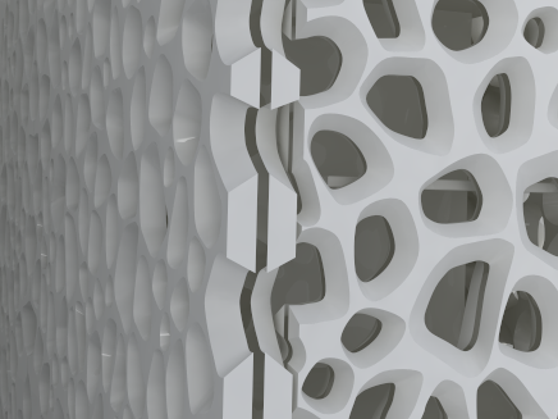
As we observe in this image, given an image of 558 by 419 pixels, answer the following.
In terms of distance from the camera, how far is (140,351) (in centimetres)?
236

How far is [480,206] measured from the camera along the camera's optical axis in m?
2.15

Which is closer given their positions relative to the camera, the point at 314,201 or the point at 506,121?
the point at 314,201

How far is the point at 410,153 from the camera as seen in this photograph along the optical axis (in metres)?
1.96

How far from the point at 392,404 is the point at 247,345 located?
304 millimetres

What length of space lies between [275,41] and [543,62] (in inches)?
19.6

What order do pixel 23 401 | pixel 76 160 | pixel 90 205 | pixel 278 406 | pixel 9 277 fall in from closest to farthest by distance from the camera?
1. pixel 278 406
2. pixel 90 205
3. pixel 76 160
4. pixel 23 401
5. pixel 9 277

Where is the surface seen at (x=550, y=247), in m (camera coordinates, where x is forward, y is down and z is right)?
(2.96, 0.10, 0.71)

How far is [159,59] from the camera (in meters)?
2.27

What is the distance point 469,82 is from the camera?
1992 millimetres

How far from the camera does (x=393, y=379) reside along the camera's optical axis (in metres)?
2.00

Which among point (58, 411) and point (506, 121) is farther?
point (58, 411)

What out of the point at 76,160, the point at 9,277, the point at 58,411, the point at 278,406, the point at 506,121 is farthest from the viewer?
the point at 9,277

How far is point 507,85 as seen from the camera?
2.16 metres

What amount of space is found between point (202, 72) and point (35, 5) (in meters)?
1.98

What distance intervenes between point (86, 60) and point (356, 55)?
122cm

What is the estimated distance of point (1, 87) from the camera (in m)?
4.48

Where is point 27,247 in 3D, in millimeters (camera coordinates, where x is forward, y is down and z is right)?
(3835, 128, -839)

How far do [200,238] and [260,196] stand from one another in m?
0.14

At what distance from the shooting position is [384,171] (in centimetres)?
196

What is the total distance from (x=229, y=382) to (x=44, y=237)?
1795 mm

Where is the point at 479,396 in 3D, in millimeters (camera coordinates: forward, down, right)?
(2553, 422, 453)

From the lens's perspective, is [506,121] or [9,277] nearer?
[506,121]
